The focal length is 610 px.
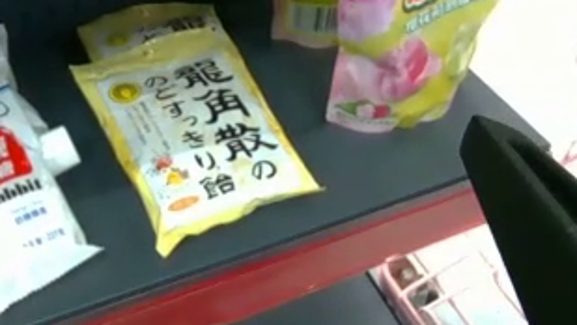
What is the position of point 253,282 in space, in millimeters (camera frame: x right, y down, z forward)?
(-27, 85, 435)

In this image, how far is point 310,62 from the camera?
576 millimetres

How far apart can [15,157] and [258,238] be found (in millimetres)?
178

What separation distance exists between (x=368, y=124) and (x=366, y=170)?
0.046 meters

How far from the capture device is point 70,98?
1.634 feet

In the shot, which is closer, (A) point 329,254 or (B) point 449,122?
(A) point 329,254

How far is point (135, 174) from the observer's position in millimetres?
437

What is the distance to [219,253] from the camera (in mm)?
423

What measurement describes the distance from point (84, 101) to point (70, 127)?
0.103 feet

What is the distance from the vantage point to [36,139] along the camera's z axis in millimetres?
426

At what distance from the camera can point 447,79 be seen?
20.26 inches

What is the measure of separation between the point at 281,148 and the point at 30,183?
0.611 feet

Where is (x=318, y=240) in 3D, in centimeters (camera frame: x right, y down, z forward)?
(1.9, 5.6, 45.0)

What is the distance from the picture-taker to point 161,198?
42.4 centimetres

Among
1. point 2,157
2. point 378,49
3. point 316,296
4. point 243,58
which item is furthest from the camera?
point 316,296

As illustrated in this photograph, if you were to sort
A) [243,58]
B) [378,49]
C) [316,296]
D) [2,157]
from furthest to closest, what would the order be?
1. [316,296]
2. [243,58]
3. [378,49]
4. [2,157]

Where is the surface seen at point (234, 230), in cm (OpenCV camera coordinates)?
(-4.0, 4.9, 43.7)

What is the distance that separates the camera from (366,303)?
2.814ft

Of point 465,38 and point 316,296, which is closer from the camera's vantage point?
point 465,38

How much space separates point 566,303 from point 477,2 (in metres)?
0.418

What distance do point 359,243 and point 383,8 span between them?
16.9 centimetres

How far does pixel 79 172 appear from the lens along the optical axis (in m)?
0.448

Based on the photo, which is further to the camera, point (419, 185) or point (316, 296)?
point (316, 296)
